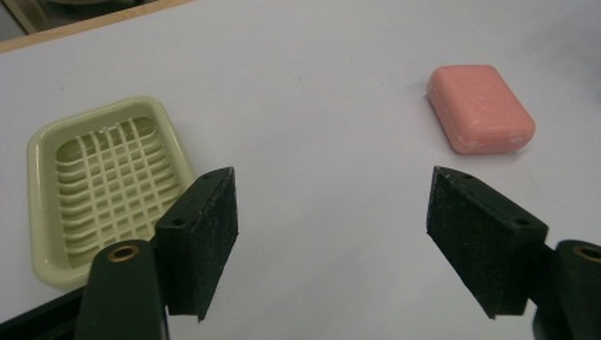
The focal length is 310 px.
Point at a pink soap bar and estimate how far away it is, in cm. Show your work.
Pixel: (486, 123)
Opposite edges: (442, 126), (510, 92)
Apparent size = sqrt((510 - 442)^2 + (126 - 92)^2) = 76 px
Physical size: about 5.6 cm
Depth = focal length * physical size / apparent size = 310 * 5.6 / 76 = 22.8 cm
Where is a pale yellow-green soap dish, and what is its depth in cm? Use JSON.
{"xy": [111, 173], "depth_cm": 20.0}
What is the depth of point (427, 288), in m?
0.172
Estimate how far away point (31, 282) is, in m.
0.174
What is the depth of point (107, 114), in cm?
21.2
